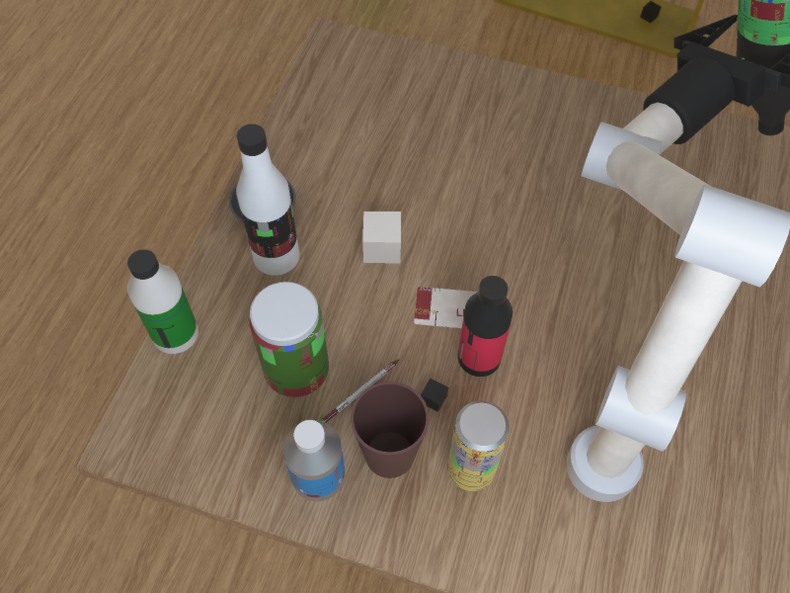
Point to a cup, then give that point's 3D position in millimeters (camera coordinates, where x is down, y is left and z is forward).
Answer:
[389,427], at (148, 6, 948)

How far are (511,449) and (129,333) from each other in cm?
121.7

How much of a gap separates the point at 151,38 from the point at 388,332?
1.73 m

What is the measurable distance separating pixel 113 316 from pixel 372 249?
1.09 m

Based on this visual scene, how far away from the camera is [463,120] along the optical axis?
1204 mm

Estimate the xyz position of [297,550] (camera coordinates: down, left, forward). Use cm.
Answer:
(50.4, 19.4, 167.1)

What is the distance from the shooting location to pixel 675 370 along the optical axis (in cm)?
71.8

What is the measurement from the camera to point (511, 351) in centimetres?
101.5

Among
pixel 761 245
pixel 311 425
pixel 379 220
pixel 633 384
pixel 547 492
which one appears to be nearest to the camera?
pixel 761 245

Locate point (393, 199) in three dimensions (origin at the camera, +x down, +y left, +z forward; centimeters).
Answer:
(-13.1, 0.2, 113.1)

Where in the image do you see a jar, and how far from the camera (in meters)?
(289, 338), 0.862 meters

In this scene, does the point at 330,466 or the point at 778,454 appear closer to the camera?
the point at 330,466

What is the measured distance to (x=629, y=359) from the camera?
3.314 ft

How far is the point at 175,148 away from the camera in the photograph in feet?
7.20

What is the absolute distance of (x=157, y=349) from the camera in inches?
39.91

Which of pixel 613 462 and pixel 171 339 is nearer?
pixel 613 462

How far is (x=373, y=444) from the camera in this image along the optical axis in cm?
94.9

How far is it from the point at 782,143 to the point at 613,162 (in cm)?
48.7

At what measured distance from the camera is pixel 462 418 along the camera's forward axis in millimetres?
827
